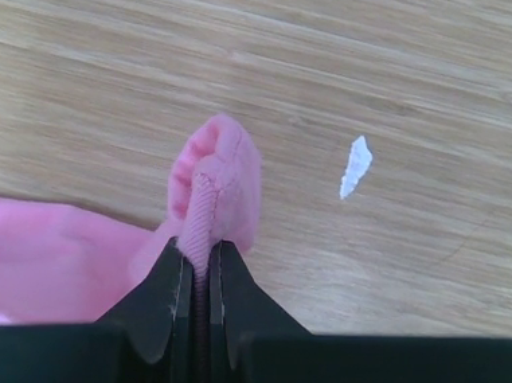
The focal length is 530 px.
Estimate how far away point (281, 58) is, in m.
0.24
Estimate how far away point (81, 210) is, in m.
0.24
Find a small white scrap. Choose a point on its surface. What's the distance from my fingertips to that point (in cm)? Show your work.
Where the fingertips would meet: at (203, 255), depth ≈ 14.9 cm
Small white scrap: at (359, 157), depth ≈ 23.8 cm
Forward = object depth - fingertip depth = 23.8 - 14.9 = 8.9 cm
Right of the fingertips ≈ 6.9 cm
Down from the fingertips ≈ -3.3 cm
Total distance = √(forward² + right² + down²) = √(8.9² + 6.9² + (-3.3)²) = 11.7 cm
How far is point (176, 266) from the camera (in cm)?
11.9
